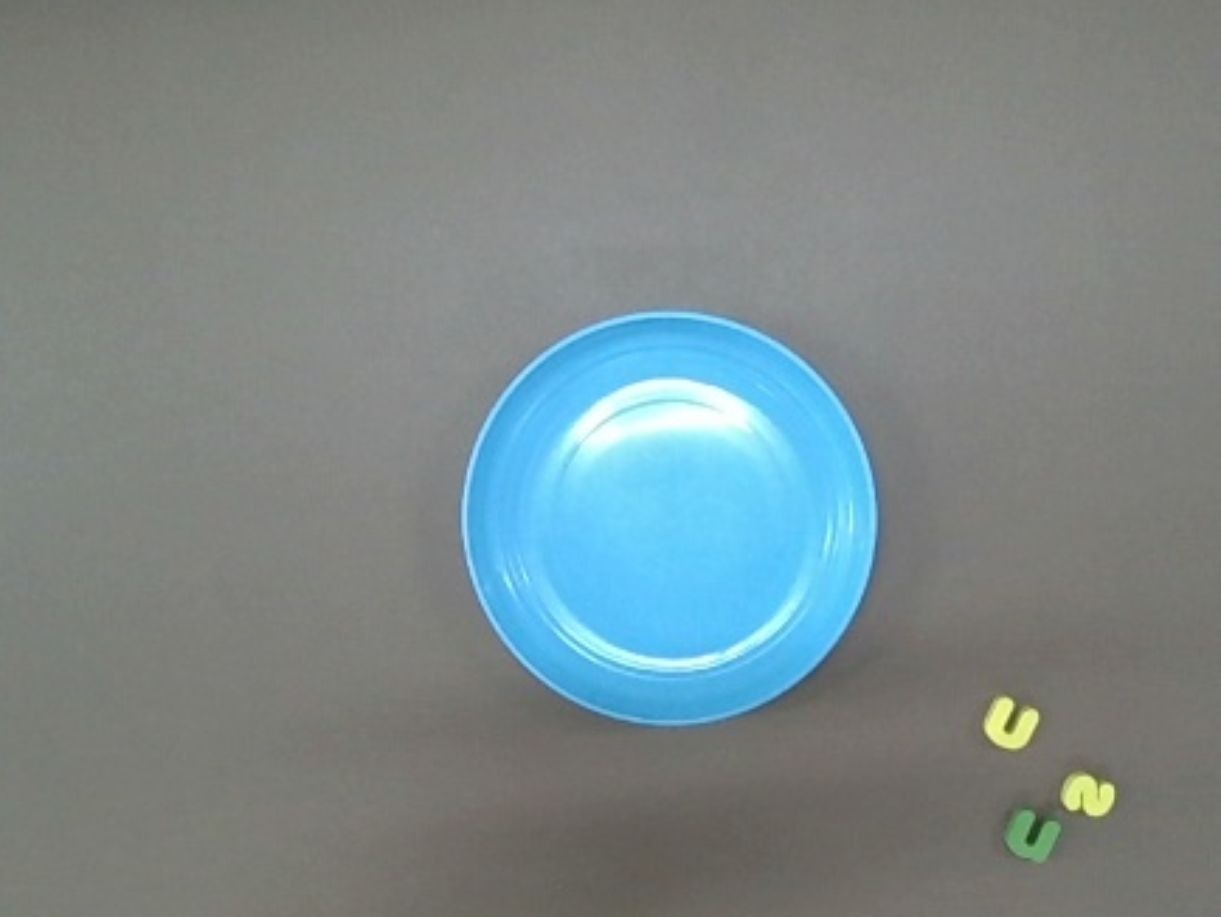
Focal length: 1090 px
**Question:** will need to grip the blue plate, how wide is it
**Answer:** 197 mm wide.

**Question:** How far is the blue plate from me, looking through this camera?
**Answer:** Maybe 538 mm.

